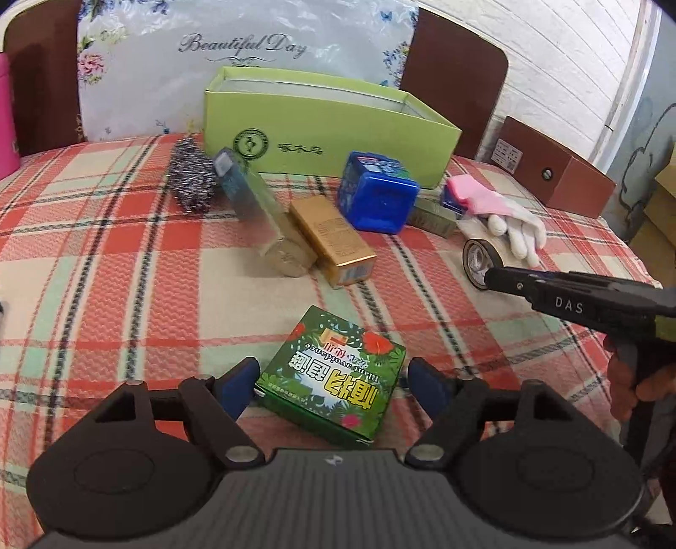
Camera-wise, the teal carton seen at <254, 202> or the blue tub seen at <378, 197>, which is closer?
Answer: the teal carton
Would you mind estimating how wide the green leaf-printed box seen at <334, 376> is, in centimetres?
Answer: ~5.7 cm
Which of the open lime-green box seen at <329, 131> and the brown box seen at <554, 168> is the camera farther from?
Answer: the brown box
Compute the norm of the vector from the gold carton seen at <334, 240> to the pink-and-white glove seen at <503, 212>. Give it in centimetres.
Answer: ~20.3 cm
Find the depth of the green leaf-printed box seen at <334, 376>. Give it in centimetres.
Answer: ~14.0 cm
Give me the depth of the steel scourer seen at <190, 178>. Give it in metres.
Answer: ~0.226 m
